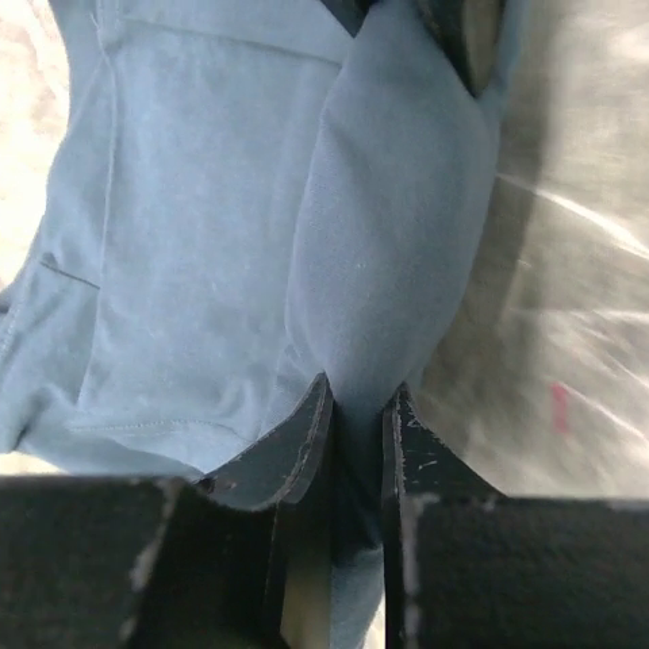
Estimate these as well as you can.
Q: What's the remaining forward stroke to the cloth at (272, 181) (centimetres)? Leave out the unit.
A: 9.2
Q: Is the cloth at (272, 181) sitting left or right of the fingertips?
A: left
